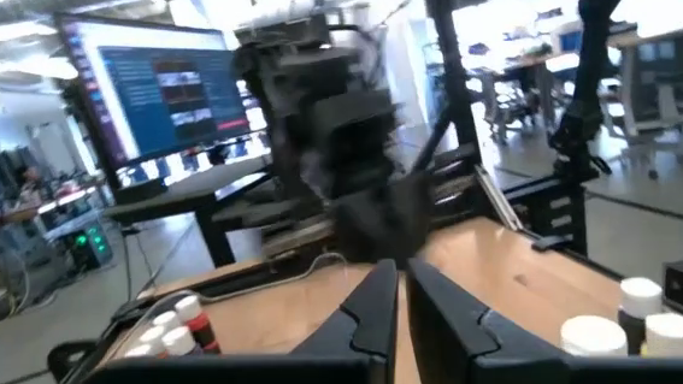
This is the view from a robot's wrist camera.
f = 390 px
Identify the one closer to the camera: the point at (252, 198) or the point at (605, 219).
The point at (252, 198).
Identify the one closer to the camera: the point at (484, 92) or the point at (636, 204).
The point at (636, 204).
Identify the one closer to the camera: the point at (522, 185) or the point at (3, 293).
The point at (522, 185).
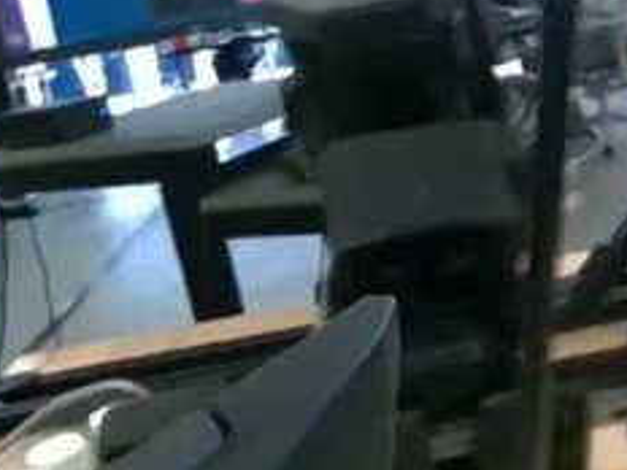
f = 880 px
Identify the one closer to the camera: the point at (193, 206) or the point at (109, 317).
The point at (193, 206).
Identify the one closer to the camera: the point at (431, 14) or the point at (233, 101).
The point at (431, 14).
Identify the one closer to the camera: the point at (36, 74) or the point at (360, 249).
The point at (360, 249).
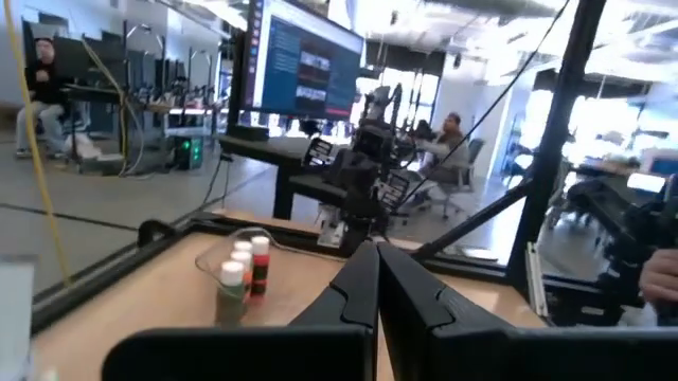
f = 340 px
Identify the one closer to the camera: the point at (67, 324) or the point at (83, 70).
The point at (67, 324).
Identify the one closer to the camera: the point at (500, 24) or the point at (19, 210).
The point at (19, 210).
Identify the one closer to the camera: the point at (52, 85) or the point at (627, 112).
The point at (52, 85).
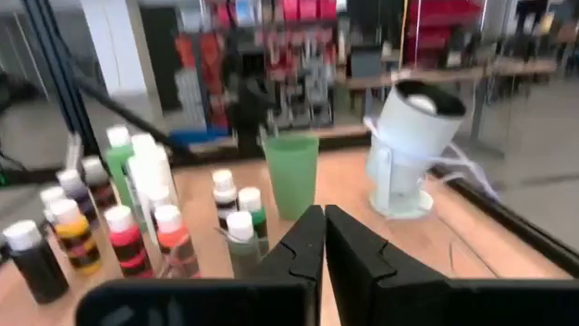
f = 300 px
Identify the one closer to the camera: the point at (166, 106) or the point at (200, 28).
The point at (200, 28).
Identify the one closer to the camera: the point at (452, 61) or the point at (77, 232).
The point at (77, 232).
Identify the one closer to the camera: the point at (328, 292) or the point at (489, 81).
The point at (328, 292).
